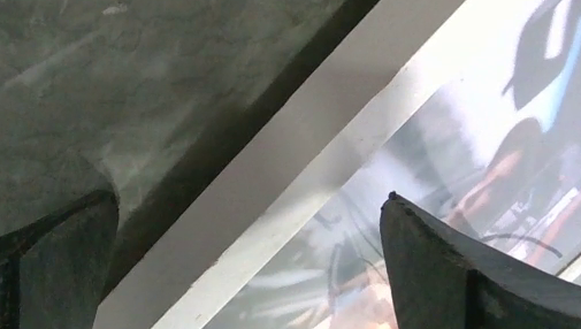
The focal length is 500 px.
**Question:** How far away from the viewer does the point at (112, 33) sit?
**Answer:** 4.7 inches

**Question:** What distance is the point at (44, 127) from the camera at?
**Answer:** 4.9 inches

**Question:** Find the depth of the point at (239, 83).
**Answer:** 5.9 inches

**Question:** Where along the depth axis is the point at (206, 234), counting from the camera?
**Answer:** 5.1 inches

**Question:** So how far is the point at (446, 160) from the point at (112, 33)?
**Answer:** 5.4 inches

